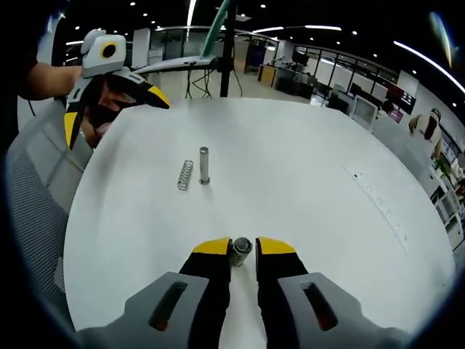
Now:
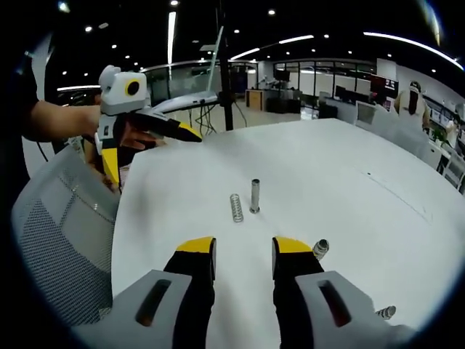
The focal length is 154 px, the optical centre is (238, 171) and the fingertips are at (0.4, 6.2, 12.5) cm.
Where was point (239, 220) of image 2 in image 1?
[184, 188]
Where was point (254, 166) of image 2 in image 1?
[227, 137]
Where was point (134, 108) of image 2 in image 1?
[110, 70]
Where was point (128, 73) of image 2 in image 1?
[110, 36]
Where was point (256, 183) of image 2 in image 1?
[205, 152]
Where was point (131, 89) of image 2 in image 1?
[106, 51]
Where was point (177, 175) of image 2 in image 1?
[147, 136]
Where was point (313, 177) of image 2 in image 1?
[287, 162]
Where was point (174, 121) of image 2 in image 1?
[146, 84]
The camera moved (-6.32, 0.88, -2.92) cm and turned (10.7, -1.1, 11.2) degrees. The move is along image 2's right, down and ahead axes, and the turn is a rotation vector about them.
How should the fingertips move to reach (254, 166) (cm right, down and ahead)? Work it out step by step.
Match in image 1: (227, 137)
Lens distortion: small
Corrected for the turn = (227, 137) rotated by (-10.7, 1.1, -11.2) degrees = (227, 169)
Parallax in x = 227 − 254 = -27 px
Pixels from centre = 227 − 238 = -11 px
Depth = (focal length × move right − pixels from centre × move ahead) / parallax = (154 × (-6.32) − (-11) × (-2.92)) / (-27) = (-973.28 − 32.12) / (-27) = -1005.4 / (-27) = 37.2 cm
Right of the camera = (x − centre x) × depth / focal length = (254 − 238) × 37.2 / 154 = 3.9 cm
Down from the camera = (y − centre y) × depth / focal length = (166 − 171) × 37.2 / 154 = -1.2 cm
From the fingertips = (right, down, depth) − fingertips = (3.9, -1.2, 37.2) − (0.4, 6.2, 12.5) = (3.5, -7.4, 24.7) cm
Between the fingers? no
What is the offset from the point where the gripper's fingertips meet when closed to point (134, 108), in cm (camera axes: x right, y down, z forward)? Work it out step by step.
Match in image 1: (110, 70)
Lens distortion: too large to triangulate
Depth by eye ≈ 19.2 cm
Right of the camera ≈ -16.8 cm
Down from the camera ≈ -10.1 cm
From the fingertips = (right, down, depth) − fingertips = (-16.8, -10.1, 19.2) − (0.4, 6.2, 12.5) = (-17.2, -16.3, 6.7) cm
Between the fingers? no
